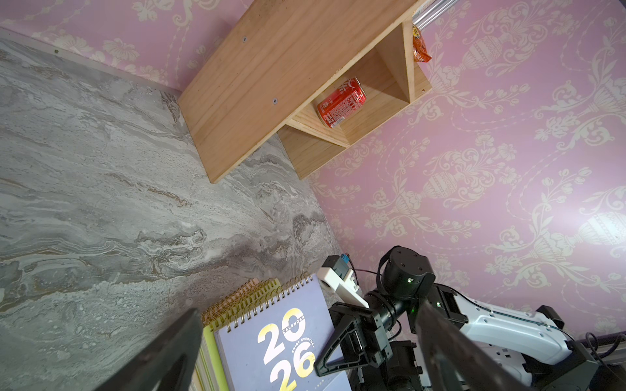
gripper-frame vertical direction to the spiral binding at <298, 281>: down
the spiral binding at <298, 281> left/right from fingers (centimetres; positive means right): -1.8
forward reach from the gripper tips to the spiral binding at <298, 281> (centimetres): 17.2
